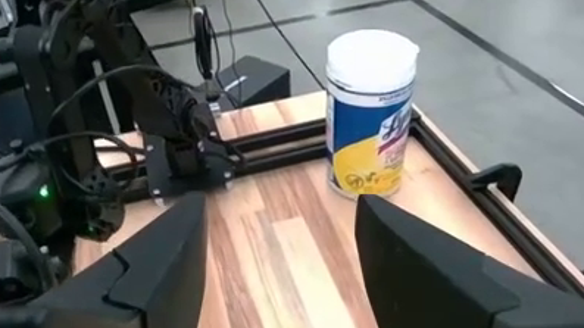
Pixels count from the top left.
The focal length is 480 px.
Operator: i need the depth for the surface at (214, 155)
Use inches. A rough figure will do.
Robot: Approx. 28 in
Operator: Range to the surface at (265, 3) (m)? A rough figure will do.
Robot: Approx. 3.47 m
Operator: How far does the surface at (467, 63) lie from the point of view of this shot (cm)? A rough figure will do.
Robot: Approx. 270 cm
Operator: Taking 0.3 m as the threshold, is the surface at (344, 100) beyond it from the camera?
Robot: Yes
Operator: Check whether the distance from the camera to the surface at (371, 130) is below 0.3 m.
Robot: No
